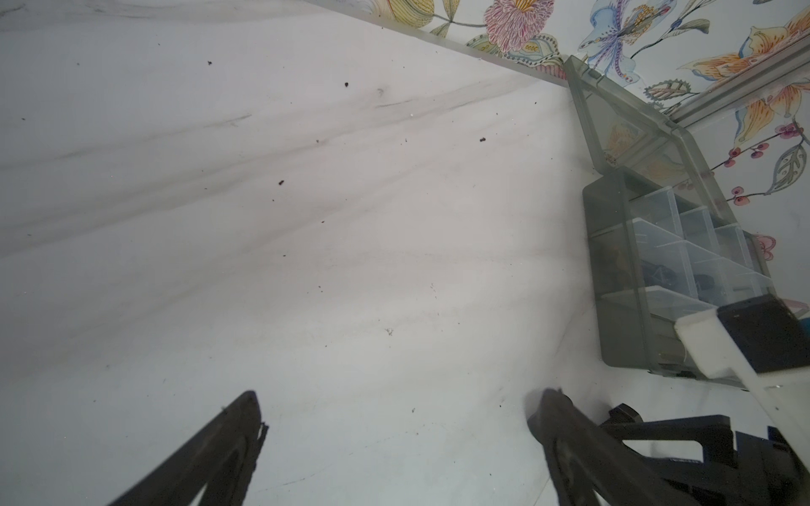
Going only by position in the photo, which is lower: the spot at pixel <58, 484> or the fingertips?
the spot at pixel <58, 484>

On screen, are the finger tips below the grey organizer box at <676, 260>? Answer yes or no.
yes

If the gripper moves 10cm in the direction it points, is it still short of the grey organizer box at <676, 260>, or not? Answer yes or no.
yes

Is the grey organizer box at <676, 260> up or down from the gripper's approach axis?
down

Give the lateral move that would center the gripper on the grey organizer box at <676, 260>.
right 29.0cm

